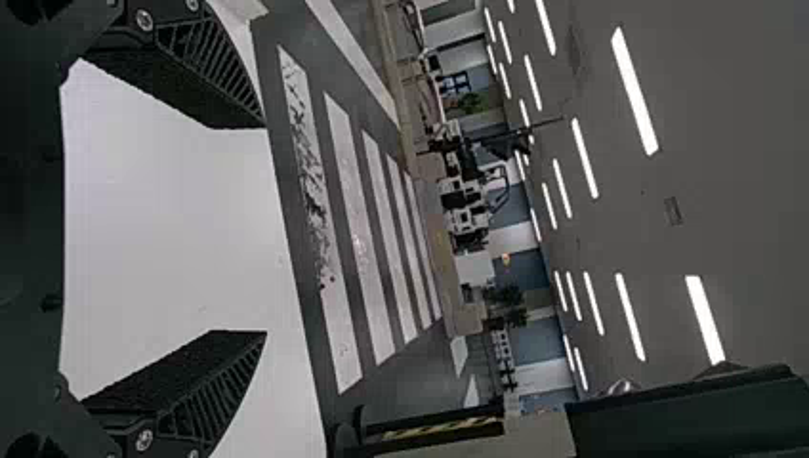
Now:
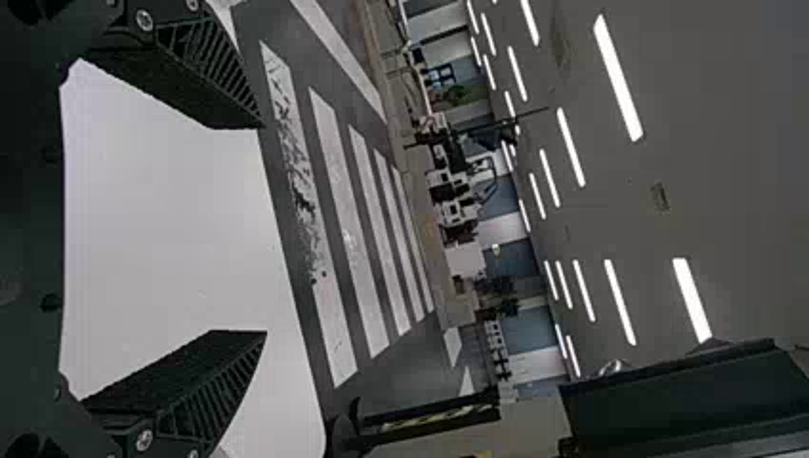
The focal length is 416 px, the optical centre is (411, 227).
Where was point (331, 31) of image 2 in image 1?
[348, 38]
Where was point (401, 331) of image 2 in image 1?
[408, 338]
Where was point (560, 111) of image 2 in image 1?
[574, 122]
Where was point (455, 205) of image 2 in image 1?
[465, 212]
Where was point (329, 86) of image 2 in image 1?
[345, 92]
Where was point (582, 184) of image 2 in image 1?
[595, 195]
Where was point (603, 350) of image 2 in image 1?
[612, 363]
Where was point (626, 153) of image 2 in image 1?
[641, 165]
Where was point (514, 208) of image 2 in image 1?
[525, 218]
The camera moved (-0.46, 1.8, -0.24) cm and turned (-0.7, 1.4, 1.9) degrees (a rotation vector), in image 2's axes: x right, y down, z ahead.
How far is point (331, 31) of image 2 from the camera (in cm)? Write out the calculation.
Match in image 1: (348, 38)
Lens distortion: small
Without the rotation = (348, 38) rotated by (0.7, -1.4, -1.9) degrees = (331, 33)
Disparity in y = 33 − 31 = 2 px, too small to triangulate
Depth ≈ 469.2 cm
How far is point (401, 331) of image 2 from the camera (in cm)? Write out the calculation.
Match in image 1: (408, 338)
Lens distortion: small
Without the rotation = (408, 338) rotated by (0.7, -1.4, -1.9) degrees = (401, 333)
Disparity in y = 333 − 331 = 2 px, too small to triangulate
Depth ≈ 416.8 cm
